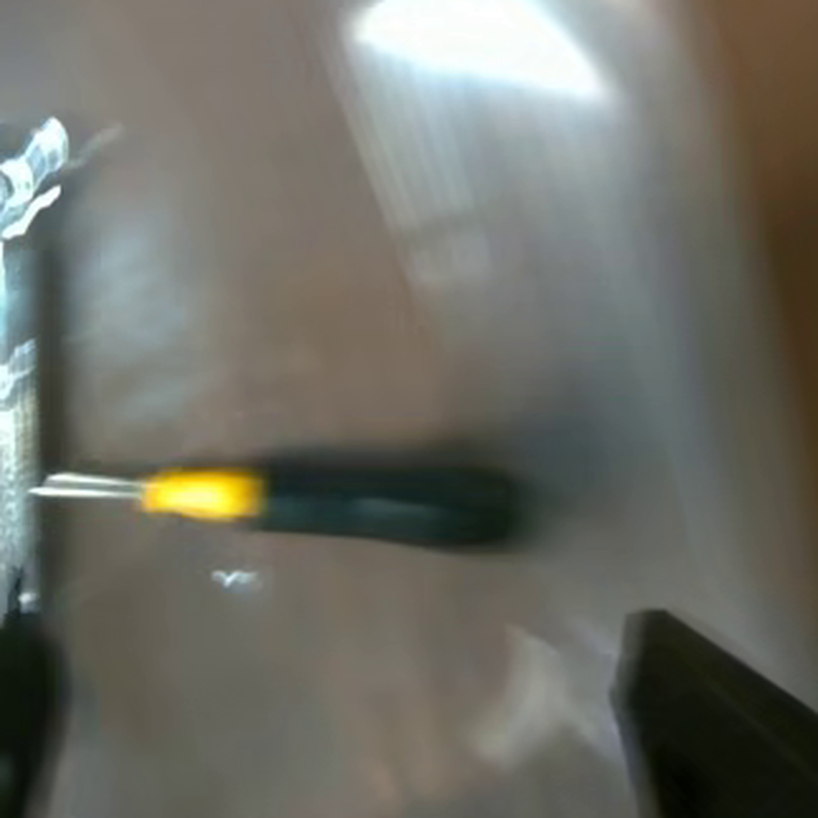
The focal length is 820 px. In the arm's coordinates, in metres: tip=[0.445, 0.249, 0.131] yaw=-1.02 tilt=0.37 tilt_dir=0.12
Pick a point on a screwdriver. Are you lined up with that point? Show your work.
Screwdriver: pixel (412, 506)
Going straight down, the gripper lands at: (257, 451)
Gap right in the picture: about 0.044 m
Gap up in the picture: about -0.015 m
Picture right, in the arm's axes = (cos(yaw), sin(yaw)) = (cos(-1.02), sin(-1.02)) = (0.523, -0.852)
Picture up, in the arm's axes = (-sin(yaw), cos(yaw)) = (0.852, 0.523)
Move = gap right * picture right + gap up * picture up = 0.044 * (0.523, -0.852) + (-0.015) * (0.852, 0.523) = (0.010, -0.045) m
New position = tip + move = (0.445, 0.249) + (0.010, -0.045) = (0.455, 0.204) m
Distance to move = sqrt(0.010^2 + (-0.045)^2) = 0.046 m
Lined up (within 0.02 m)? 0.046 >= 0.02, so no
